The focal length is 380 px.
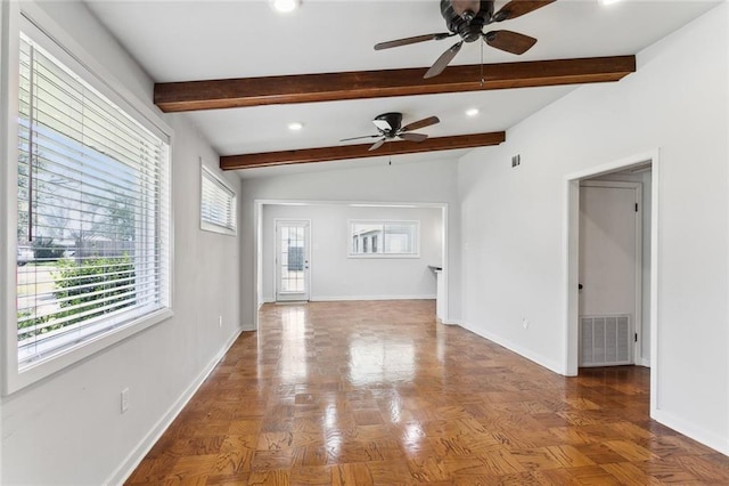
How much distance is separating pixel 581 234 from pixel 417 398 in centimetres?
248

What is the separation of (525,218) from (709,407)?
2.49m

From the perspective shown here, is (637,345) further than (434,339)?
No

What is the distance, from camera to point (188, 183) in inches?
131

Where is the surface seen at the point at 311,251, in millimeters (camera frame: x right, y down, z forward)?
(-1242, 200, 8914)

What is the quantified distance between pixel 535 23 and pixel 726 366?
2.47m

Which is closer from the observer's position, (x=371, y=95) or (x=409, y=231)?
(x=371, y=95)

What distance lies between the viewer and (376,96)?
301cm

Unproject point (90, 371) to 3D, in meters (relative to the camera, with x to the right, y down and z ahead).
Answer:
(-1.31, 0.61, 1.82)

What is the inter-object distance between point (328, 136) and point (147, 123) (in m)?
2.23

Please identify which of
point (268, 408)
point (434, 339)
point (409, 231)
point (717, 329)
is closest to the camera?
point (717, 329)

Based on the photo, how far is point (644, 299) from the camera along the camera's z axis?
419cm

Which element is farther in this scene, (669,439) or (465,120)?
(465,120)

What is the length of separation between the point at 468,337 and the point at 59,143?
5149 millimetres

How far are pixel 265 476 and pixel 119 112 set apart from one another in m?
2.23

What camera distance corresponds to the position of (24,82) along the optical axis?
1438 millimetres

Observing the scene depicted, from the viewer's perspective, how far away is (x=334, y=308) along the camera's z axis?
798 cm

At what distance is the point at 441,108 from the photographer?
3.98 metres

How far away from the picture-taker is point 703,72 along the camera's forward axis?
8.27 feet

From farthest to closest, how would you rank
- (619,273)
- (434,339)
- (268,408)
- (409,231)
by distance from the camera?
(409,231)
(434,339)
(619,273)
(268,408)

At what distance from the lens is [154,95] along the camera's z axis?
2621 mm

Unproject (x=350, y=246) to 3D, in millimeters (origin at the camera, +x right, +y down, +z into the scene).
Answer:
(-340, 95, 9086)

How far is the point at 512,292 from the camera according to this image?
4.85 metres
